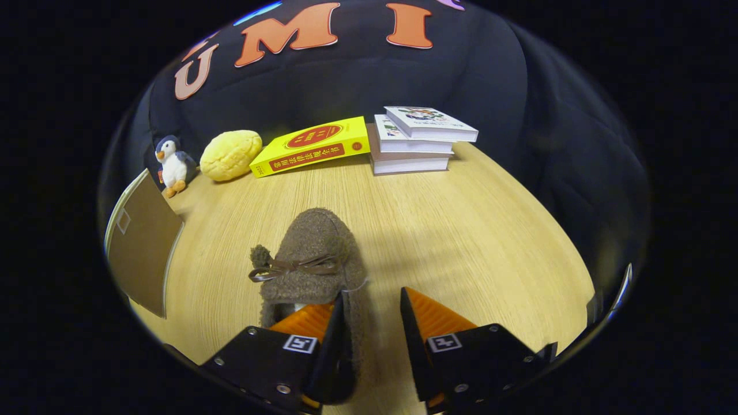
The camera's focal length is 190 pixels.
<question>What's the distance to the draped black cloth wall at (323, 86) from the camera position (centimetres)? A rough figure will do.</question>
<answer>46 centimetres</answer>
<question>How far does the camera sit from the pale wood-grain table at (461, 231) (centimetres)? A rough figure will do.</question>
<answer>24 centimetres</answer>
<question>For this image, determine the depth of the point at (290, 193). Give it in centimetres. A rough figure will do.</question>
<answer>32 centimetres</answer>
<question>Find the depth of the point at (471, 194). Give it in centimetres. A rough figure will do.</question>
<answer>31 centimetres</answer>
<question>In this image, which is closer: the point at (255, 246) or the point at (249, 323)?</question>
<answer>the point at (249, 323)</answer>
<question>Compute the depth of the point at (215, 177) in camera coordinates. Give it in centimetres. A rough figure will do.</question>
<answer>32 centimetres</answer>
